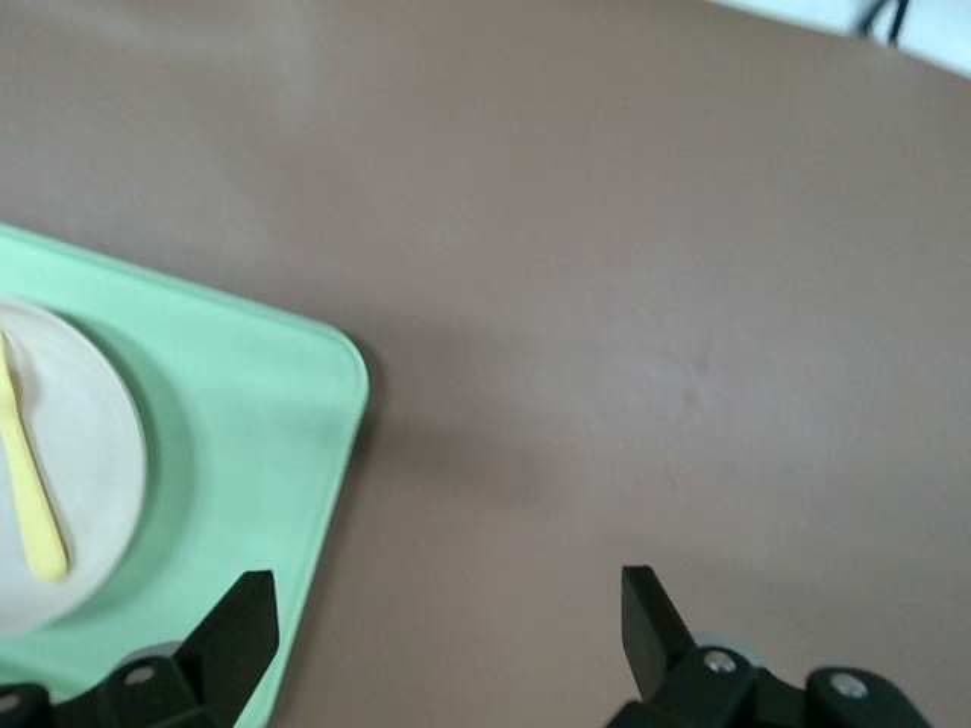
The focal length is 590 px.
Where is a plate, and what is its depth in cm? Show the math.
Location: (79, 413)
Opposite edges: (72, 328), (72, 608)
Size in the image = 608 - 328 = 280 px
Real size: about 17.1 cm
Depth = focal length * real size / size in the image = 590 * 17.1 / 280 = 36.0 cm
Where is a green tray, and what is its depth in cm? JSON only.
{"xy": [251, 390], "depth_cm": 35.4}
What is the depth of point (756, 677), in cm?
10.1
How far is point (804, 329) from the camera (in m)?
0.350
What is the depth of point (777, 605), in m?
0.351
